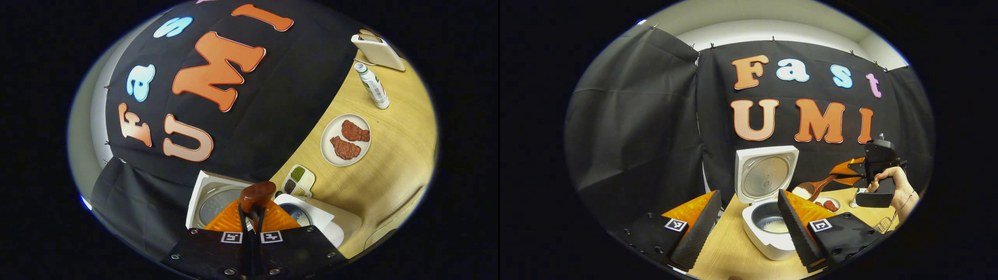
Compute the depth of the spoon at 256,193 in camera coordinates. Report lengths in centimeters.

approx. 10.5 cm

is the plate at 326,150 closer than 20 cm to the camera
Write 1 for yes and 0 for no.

0

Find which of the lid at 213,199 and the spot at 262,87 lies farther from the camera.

the spot at 262,87

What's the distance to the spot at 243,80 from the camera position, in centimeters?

approx. 48.4 cm

